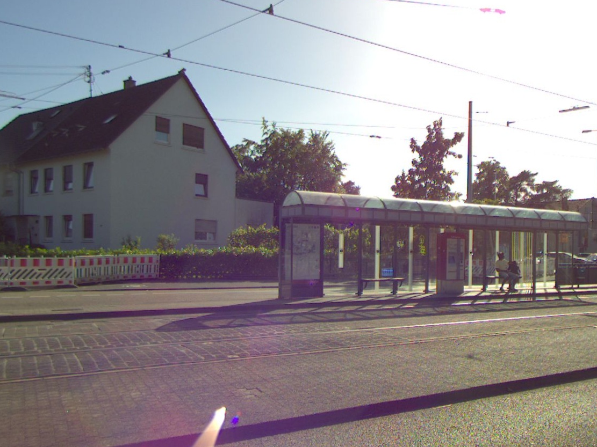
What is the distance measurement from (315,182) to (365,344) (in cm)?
5117

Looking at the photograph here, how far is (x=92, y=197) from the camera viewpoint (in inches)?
1161

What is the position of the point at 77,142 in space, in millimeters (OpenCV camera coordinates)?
(-12019, -4215, 29937)

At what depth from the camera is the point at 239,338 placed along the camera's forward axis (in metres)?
8.43

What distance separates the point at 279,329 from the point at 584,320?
6792mm

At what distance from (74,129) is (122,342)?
27569 mm

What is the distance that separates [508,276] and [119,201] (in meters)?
20.3

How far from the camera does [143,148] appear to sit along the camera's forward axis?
30.4 m

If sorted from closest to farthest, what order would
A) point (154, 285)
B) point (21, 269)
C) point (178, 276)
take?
point (154, 285) < point (21, 269) < point (178, 276)

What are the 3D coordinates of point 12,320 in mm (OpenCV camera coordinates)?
(-5412, 1791, 10303)

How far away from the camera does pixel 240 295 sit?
1516 centimetres

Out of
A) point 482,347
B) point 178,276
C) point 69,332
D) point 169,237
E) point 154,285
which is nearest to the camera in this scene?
point 482,347

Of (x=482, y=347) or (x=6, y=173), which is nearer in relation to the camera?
(x=482, y=347)

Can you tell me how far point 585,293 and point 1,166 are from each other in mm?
34956

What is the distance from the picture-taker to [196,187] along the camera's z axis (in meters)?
34.1

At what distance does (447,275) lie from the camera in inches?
693

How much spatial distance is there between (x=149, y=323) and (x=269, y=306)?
3.43 m

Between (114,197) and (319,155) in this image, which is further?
(319,155)

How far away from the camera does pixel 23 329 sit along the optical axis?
941cm

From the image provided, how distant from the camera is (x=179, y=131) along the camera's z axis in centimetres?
3260

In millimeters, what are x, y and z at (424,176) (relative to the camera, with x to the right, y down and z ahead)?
(9205, -3303, 38174)

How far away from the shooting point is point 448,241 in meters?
17.6

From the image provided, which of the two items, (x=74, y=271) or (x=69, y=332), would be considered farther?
(x=74, y=271)
